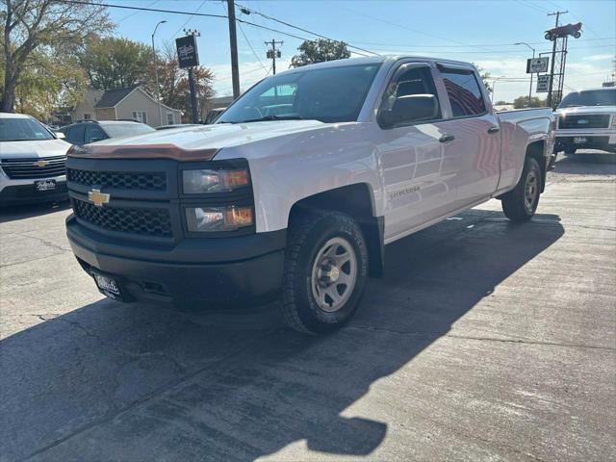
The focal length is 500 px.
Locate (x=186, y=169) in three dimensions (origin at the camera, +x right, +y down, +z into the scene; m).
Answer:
(-0.68, -0.34, 2.81)

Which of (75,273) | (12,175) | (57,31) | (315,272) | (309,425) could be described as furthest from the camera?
(57,31)

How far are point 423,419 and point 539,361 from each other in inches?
41.8

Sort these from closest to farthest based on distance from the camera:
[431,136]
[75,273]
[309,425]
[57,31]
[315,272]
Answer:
[309,425] → [315,272] → [431,136] → [75,273] → [57,31]

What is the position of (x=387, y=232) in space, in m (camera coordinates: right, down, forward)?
(0.64, 0.01, 4.07)

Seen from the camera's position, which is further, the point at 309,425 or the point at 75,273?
the point at 75,273

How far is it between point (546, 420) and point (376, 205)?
5.95 ft

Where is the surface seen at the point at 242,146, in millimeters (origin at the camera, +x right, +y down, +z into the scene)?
(-376, -480, 2861)

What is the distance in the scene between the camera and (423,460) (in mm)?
2291

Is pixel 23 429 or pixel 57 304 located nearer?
pixel 23 429

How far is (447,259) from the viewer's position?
5422 millimetres

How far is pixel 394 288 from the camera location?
4.59 meters

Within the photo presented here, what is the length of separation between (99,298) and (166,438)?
2385mm

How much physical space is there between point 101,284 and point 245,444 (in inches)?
65.4

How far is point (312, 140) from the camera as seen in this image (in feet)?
10.6

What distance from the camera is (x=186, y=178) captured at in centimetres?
281

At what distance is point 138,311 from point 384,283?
2213mm

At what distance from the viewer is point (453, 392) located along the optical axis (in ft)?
9.34

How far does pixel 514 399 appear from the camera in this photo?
2.76m

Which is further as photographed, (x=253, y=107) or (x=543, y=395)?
(x=253, y=107)

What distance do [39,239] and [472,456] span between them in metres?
6.45

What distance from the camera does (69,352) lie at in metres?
3.48

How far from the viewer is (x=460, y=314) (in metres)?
3.95
